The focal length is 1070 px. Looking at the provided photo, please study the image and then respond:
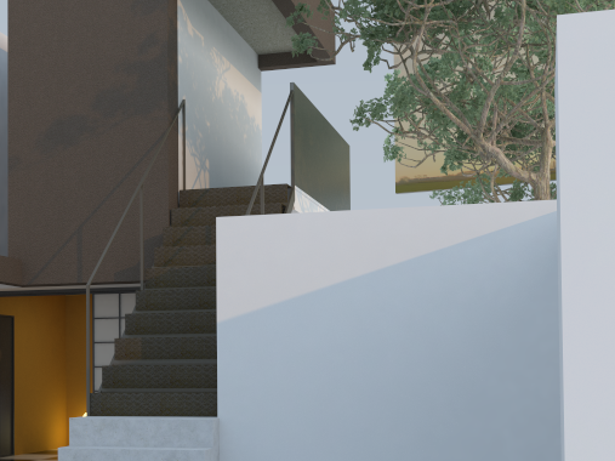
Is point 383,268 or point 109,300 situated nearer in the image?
point 383,268

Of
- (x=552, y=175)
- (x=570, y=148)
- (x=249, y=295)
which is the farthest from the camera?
(x=552, y=175)

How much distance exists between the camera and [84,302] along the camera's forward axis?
562 inches

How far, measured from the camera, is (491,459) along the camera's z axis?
746 cm

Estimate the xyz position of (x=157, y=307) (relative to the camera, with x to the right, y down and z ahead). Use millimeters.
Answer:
(-1326, 676, 9367)

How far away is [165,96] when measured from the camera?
10625 millimetres

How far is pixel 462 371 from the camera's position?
7.58m

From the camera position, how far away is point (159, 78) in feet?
35.0

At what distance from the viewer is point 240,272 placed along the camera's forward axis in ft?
26.3

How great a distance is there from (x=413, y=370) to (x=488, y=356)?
0.53 meters

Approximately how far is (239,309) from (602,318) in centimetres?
468

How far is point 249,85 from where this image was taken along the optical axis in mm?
13689

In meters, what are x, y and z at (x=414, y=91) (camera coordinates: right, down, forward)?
(1.06, -1.38, 11.07)

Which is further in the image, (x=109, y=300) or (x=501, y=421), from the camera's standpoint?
(x=109, y=300)

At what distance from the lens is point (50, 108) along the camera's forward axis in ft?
35.7

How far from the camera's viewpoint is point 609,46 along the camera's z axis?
3.65 m

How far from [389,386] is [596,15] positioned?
4.40m

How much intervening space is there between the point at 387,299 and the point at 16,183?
190 inches

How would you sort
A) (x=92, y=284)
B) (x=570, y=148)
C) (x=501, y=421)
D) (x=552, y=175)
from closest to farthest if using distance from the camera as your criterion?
(x=570, y=148)
(x=501, y=421)
(x=92, y=284)
(x=552, y=175)

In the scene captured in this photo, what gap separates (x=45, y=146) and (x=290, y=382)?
14.5 ft

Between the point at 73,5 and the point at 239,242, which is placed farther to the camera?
the point at 73,5

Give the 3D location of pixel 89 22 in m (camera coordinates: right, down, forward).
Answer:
(-2.20, -2.09, 10.90)

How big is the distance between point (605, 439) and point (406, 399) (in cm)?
418
